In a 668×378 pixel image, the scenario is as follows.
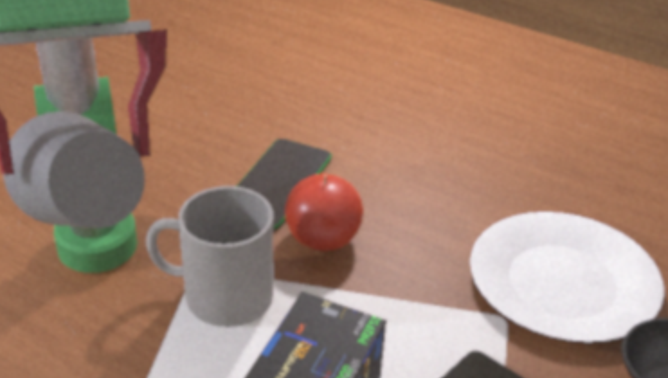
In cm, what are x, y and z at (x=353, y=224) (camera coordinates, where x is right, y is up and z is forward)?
(2.0, -3.6, 96.7)

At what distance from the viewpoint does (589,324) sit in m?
0.917

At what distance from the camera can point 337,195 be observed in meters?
0.960

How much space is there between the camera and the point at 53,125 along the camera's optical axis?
517mm

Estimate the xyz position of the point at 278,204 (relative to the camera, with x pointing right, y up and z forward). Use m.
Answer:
(-0.062, -0.017, 1.046)

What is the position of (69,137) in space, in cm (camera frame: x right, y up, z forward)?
(-13.3, 2.6, 46.6)

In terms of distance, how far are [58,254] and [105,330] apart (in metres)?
0.118

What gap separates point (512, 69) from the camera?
1304mm

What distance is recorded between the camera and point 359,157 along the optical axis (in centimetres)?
113.4

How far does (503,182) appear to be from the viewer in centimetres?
110.4

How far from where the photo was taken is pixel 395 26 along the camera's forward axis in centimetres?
139.2

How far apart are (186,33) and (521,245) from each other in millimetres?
610

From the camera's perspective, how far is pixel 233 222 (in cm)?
93.7

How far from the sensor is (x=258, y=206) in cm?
90.9
